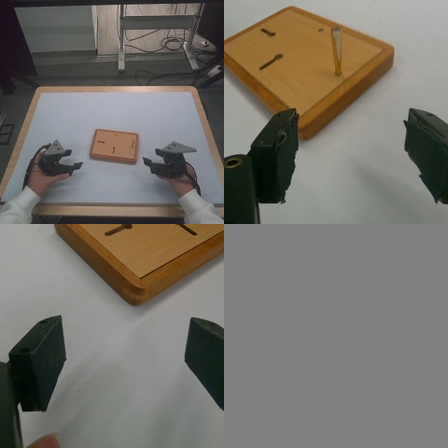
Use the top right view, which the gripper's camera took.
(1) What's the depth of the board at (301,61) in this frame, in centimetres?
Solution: 19.4
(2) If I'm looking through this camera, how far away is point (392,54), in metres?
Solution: 0.190
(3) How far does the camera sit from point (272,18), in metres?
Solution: 0.256
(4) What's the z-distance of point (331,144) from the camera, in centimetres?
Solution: 16.0
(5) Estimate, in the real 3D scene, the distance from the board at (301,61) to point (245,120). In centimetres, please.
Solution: 7.7
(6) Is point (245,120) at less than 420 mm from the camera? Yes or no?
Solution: Yes.
